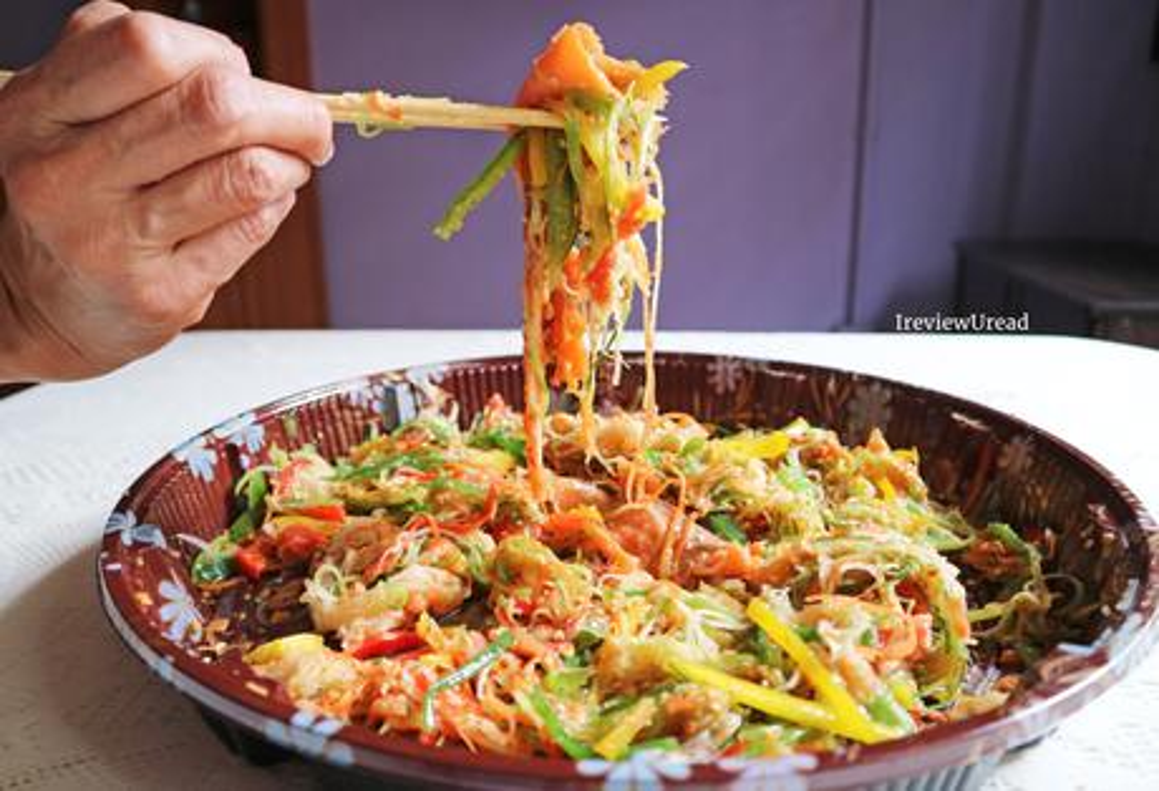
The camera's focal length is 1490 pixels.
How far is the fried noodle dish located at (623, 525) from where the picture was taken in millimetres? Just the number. 492
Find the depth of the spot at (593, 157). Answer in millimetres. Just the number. 477
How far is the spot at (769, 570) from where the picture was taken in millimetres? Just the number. 467
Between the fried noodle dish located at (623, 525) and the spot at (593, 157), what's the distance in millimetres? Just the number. 120
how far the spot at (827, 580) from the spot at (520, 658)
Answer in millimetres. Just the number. 99
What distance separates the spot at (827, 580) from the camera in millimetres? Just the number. 454
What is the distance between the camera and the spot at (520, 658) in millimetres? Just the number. 423
